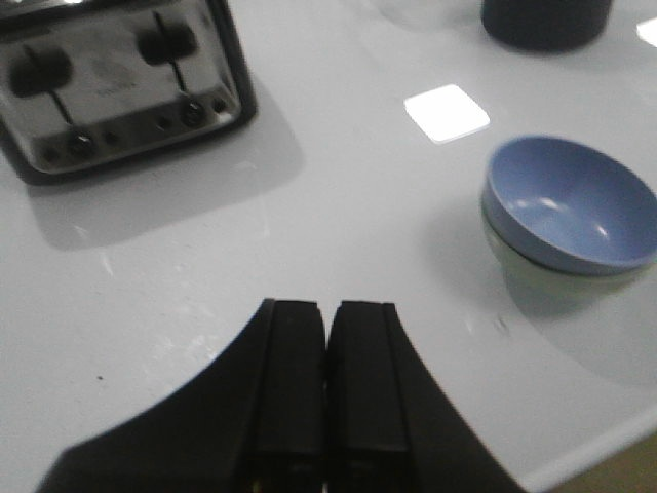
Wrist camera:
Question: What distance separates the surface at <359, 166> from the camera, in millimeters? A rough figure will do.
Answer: 533

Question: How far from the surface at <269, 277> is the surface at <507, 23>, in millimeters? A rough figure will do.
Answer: 469

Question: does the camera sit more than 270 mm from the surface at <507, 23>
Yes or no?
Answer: Yes

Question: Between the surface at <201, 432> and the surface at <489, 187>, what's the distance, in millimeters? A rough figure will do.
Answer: 336

